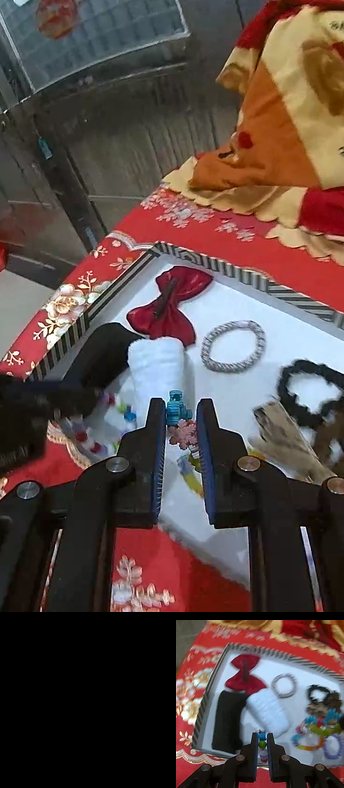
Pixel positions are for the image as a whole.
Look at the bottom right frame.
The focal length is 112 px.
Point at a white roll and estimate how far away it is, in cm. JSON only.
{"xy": [268, 711], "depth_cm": 17.7}
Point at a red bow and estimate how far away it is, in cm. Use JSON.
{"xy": [244, 675], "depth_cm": 21.0}
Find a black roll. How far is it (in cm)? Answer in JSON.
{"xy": [228, 722], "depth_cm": 16.5}
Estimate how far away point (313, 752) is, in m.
0.20
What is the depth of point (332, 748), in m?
0.21
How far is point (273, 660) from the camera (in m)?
0.25
